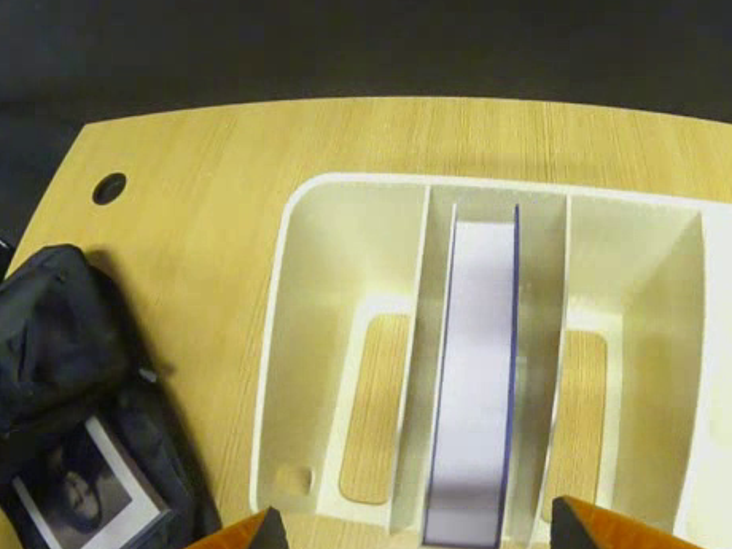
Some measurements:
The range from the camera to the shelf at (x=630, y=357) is 35.7 cm.
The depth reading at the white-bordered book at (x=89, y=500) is 39.0 cm.
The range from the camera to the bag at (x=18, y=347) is 43.3 cm.
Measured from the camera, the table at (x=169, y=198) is 58.4 cm away.
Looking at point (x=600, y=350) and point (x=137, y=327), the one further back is point (x=137, y=327).
